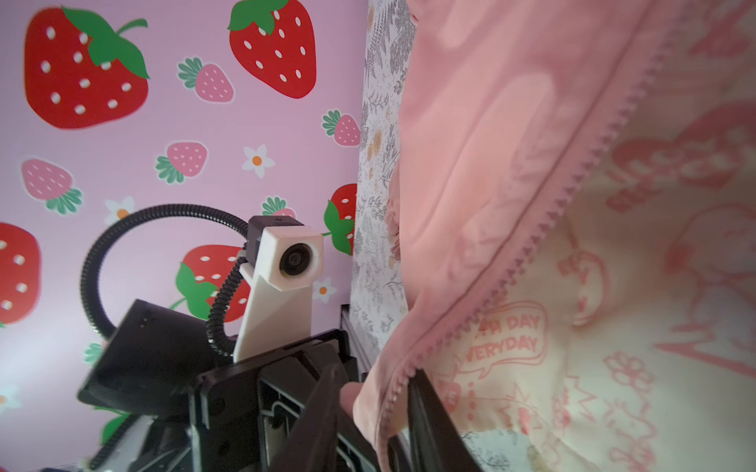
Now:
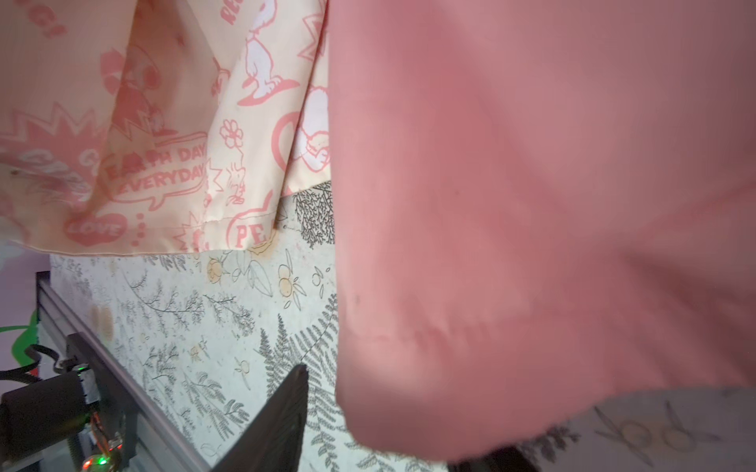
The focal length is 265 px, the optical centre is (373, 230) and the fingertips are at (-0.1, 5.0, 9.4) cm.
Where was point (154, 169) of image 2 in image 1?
[485, 340]
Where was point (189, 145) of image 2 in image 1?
[518, 313]
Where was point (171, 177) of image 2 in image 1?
[499, 347]
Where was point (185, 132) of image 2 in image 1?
[515, 299]
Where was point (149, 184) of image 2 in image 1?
[482, 355]
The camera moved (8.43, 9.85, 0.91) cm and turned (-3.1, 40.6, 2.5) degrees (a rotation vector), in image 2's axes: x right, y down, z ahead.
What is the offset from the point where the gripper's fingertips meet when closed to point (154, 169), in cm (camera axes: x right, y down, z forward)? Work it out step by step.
Match in image 1: (485, 340)
Lens distortion: small
Without the rotation = (485, 340) rotated by (3.1, -40.6, -2.5) degrees = (292, 319)
Shift in y = 319 - 169 = 150 px
Pixels from centre = 319 - 230 = 89 px
Depth = (focal length * move down - pixels from centre * move ahead) / shift = (265 * 9.85 - 89 * 0.91) / 150 = (2610.25 - 80.99) / 150 = 2529.26 / 150 = 16.9 cm
Right of the camera ~ -14.0 cm
Down from the camera ~ -3.6 cm
Offset = (right, down, depth) - fingertips = (-14.0, -3.6, 16.9) - (-0.1, 5.0, 9.4) = (-13.9, -8.6, 7.5) cm
If I closed now, would that point be between the fingertips? no
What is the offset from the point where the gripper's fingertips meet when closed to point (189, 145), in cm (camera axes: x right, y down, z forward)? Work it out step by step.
Match in image 1: (518, 313)
Lens distortion: small
Without the rotation = (518, 313) rotated by (3.1, -40.6, -2.5) degrees = (319, 287)
Shift in y = 287 - 145 = 142 px
Pixels from centre = 287 - 230 = 57 px
Depth = (focal length * move down - pixels from centre * move ahead) / shift = (265 * 9.85 - 57 * 0.91) / 142 = (2610.25 - 51.87) / 142 = 2558.38 / 142 = 18.0 cm
Right of the camera ~ -12.5 cm
Down from the camera ~ -5.4 cm
Offset = (right, down, depth) - fingertips = (-12.5, -5.4, 18.0) - (-0.1, 5.0, 9.4) = (-12.4, -10.4, 8.6) cm
If I closed now, would that point be between the fingertips? no
